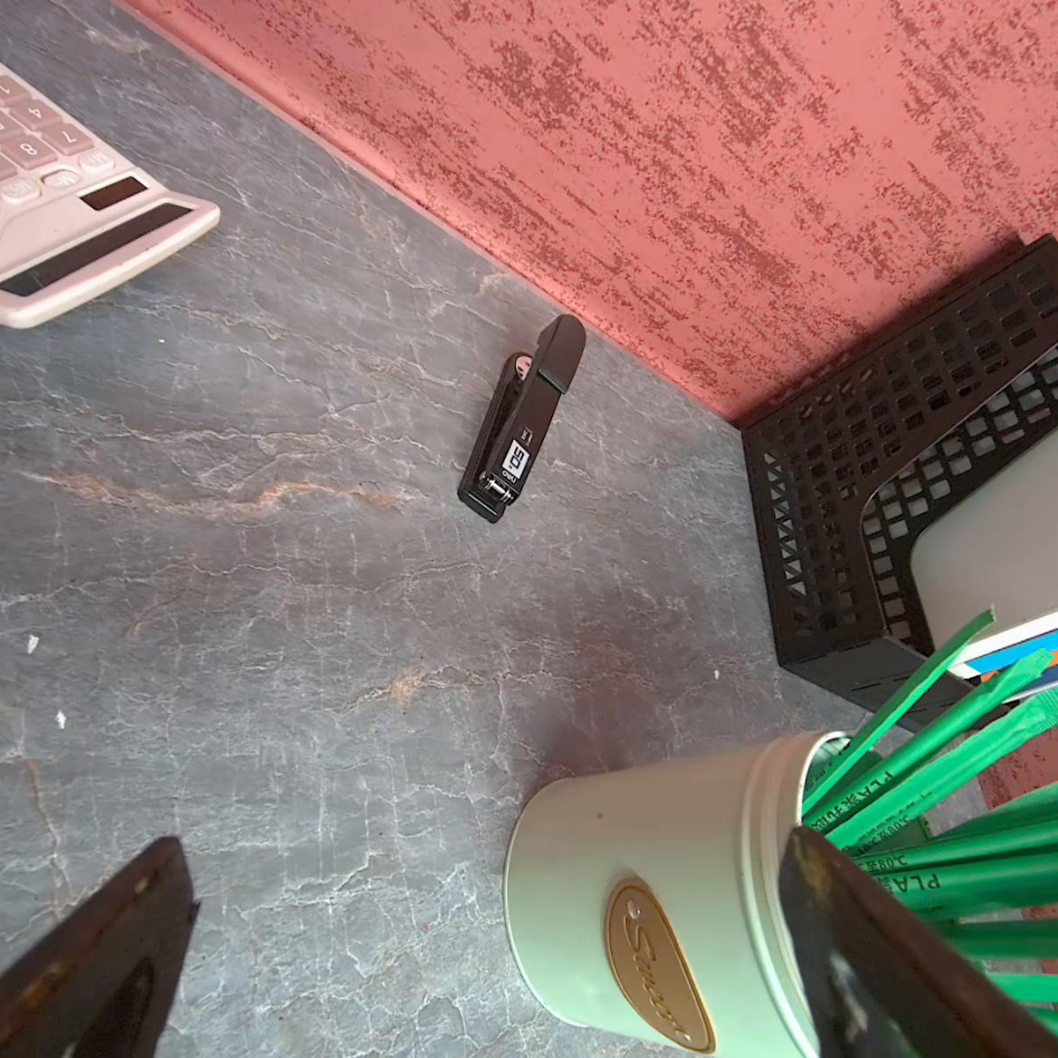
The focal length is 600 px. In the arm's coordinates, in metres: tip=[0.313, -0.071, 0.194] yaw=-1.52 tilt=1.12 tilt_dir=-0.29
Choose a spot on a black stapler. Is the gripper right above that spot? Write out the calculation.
Black stapler: at (534, 380)
Spot straight below the gripper: (206, 889)
Gap right in the image: about 0.130 m
Gap up in the image: about 0.272 m
Image right, in the arm's axes = (cos(yaw), sin(yaw)) = (cos(-1.52), sin(-1.52)) = (0.051, -0.999)
Image up, in the arm's axes = (-sin(yaw), cos(yaw)) = (0.999, 0.051)
Move = gap right * image right + gap up * image up = 0.130 * (0.051, -0.999) + 0.272 * (0.999, 0.051) = (0.278, -0.116) m
Target = tip + move = (0.313, -0.071) + (0.278, -0.116) = (0.591, -0.187) m
Distance to move = sqrt(0.278^2 + (-0.116)^2) = 0.301 m
Lined up (within 0.02 m)? 0.301 >= 0.02, so no
